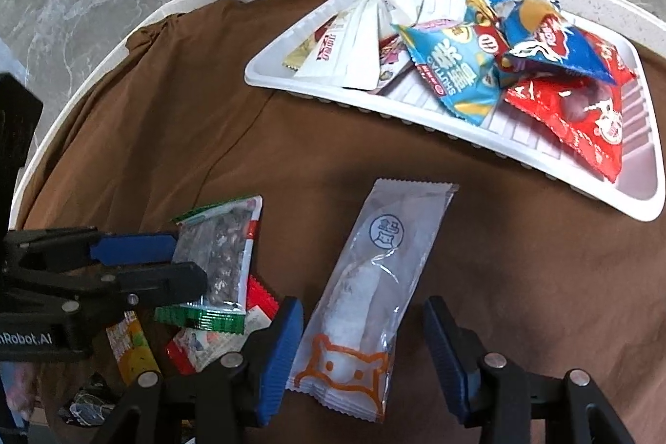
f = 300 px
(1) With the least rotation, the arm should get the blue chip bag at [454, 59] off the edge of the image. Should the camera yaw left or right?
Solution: left
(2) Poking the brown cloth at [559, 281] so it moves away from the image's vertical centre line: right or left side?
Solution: left
